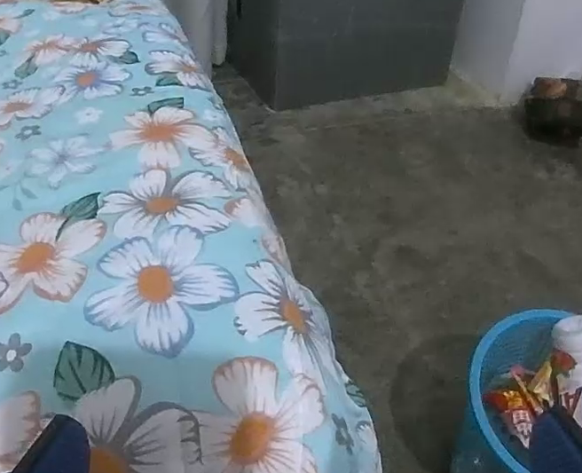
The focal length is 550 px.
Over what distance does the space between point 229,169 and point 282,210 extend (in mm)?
725

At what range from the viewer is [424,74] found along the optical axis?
57.37 inches

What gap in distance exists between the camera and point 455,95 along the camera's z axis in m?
1.489

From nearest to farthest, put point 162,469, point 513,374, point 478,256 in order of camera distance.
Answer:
point 162,469 → point 513,374 → point 478,256

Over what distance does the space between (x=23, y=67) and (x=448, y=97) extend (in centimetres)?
128.3

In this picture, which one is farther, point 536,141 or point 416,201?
point 536,141

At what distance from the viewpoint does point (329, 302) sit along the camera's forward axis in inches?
35.01

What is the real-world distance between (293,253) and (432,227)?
0.936ft

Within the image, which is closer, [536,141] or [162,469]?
[162,469]

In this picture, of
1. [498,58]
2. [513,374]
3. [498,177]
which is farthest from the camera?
[498,58]

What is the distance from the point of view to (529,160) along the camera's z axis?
1.266m

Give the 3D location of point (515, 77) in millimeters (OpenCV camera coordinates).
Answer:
(643, -466, 1441)

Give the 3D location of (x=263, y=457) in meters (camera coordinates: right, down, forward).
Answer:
(-0.011, 0.088, 0.207)

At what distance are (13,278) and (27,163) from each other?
0.321 feet

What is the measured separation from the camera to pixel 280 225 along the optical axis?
1022 millimetres

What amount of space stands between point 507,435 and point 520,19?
1191 mm

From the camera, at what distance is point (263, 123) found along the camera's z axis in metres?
1.287

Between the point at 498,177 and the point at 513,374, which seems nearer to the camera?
the point at 513,374

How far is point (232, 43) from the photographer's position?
1427mm

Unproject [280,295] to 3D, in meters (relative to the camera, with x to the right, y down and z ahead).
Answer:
(-0.005, 0.028, 0.259)

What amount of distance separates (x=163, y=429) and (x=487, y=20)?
1.508m

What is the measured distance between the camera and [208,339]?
229mm

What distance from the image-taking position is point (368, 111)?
4.499 ft
